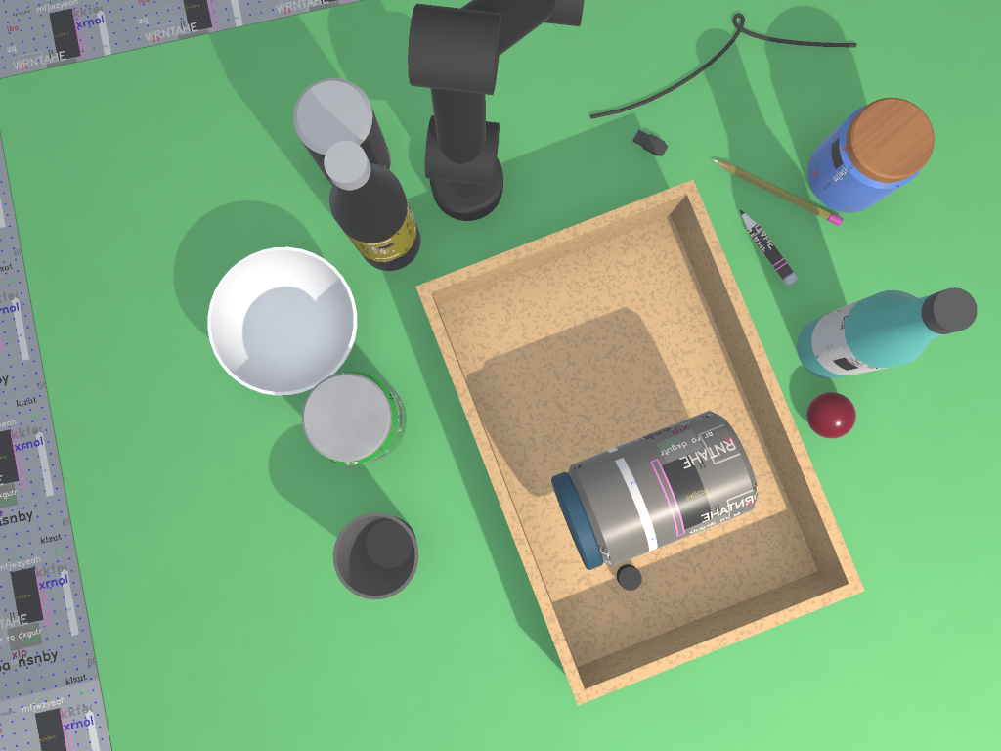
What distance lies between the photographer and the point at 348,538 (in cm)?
74.3

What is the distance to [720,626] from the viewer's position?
74.9 centimetres

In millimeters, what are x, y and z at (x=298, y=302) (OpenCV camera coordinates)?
(-192, -69, 821)

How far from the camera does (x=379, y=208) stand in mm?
664

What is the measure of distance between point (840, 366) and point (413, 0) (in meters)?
0.53

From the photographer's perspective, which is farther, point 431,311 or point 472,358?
point 472,358

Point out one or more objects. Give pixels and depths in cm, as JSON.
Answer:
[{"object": "USB stick", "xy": [650, 143], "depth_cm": 82.6}]

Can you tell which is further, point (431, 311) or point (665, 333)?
point (665, 333)

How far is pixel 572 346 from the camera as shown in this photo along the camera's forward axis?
817 mm

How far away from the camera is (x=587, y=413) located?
2.665 feet

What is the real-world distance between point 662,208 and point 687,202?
0.081 ft

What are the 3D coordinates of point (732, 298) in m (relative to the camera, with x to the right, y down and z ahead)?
(0.201, -0.066, 0.748)

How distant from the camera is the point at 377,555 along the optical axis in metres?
0.80

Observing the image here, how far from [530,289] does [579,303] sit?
0.05 metres

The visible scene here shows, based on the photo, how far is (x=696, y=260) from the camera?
0.80m

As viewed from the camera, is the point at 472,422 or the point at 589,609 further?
the point at 589,609

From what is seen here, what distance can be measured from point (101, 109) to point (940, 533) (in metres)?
0.90

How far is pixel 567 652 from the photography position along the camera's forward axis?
2.377 feet
